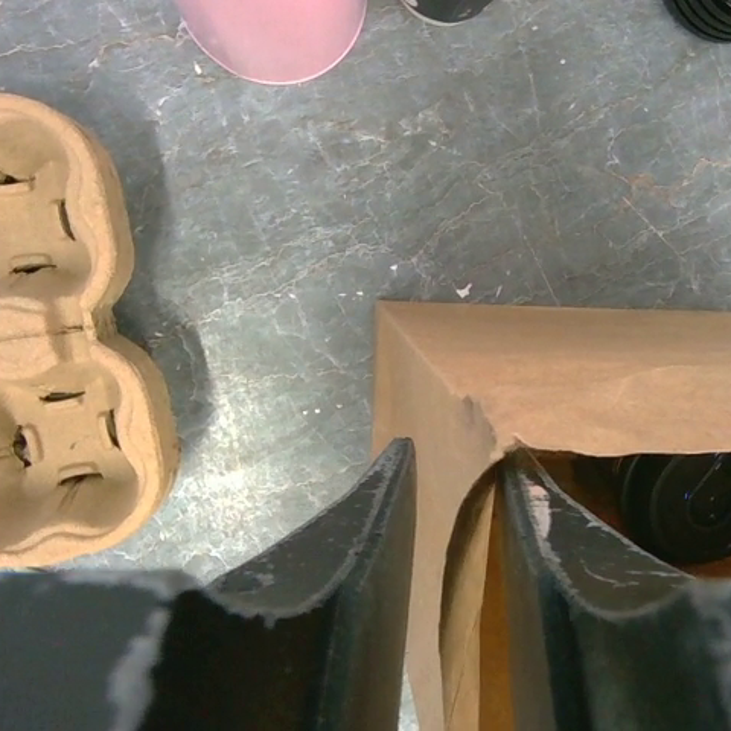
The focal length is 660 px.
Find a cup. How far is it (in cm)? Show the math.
Position in the image: (279, 41)
Edge pixels: (198, 42), (354, 42)
Apparent span = 354 - 198 = 156 px
Physical span ≈ 8.5 cm
Distance = focal length · physical span / apparent span = 660 · 8.5 / 156 = 36.0 cm
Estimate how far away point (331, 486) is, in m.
0.420
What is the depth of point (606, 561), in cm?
8.0
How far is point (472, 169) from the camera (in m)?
0.408
